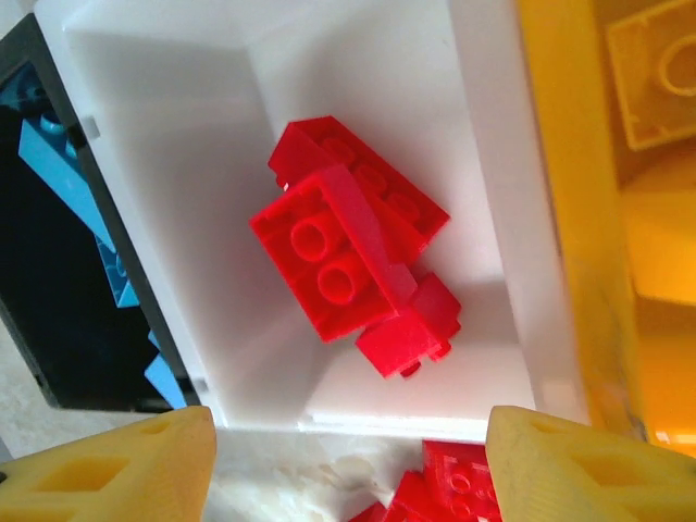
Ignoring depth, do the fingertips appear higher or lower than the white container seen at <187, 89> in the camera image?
lower
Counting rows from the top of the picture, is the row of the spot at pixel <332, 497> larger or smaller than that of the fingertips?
larger
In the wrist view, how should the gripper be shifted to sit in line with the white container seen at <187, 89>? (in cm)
5.7 cm left / 6.3 cm up
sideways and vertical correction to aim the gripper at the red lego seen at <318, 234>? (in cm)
1.0 cm left / 2.2 cm up
